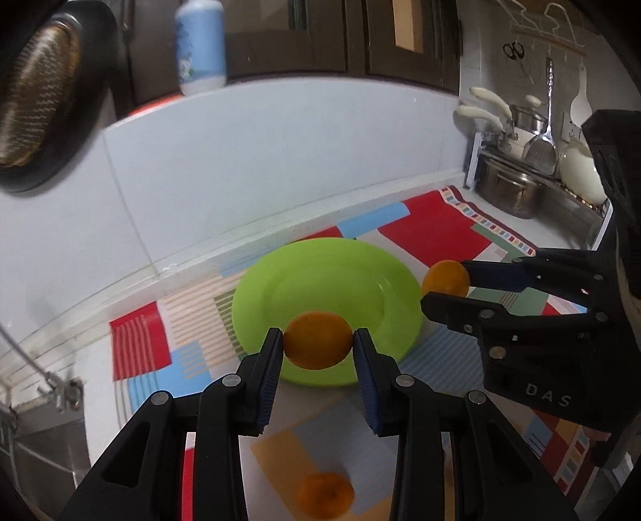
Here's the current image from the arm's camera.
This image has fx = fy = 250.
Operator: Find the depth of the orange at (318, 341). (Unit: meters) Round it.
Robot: About 0.11 m from the camera.
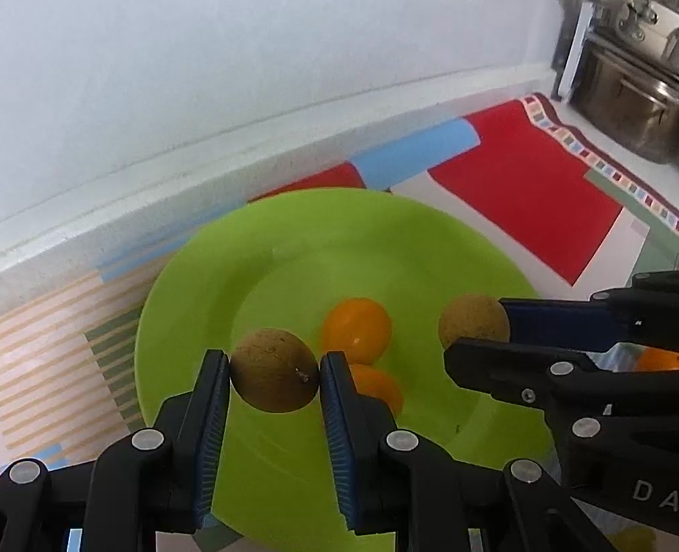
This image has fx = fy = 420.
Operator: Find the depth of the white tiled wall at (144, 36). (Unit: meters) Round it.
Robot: About 0.16 m from the camera.
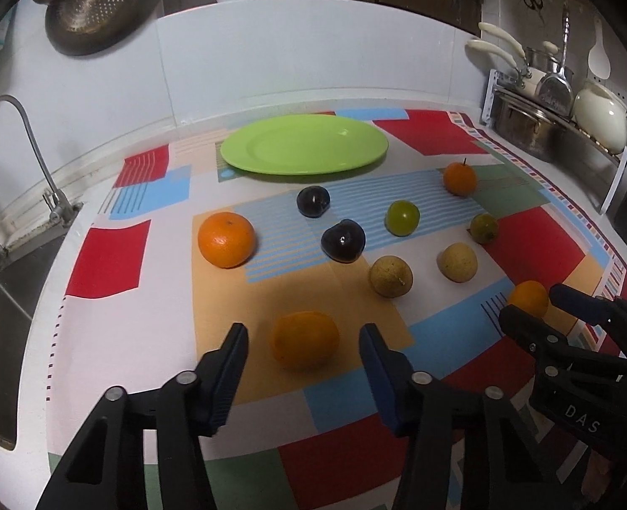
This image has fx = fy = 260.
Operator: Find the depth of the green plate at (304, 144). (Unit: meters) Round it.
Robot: About 0.33 m from the camera.
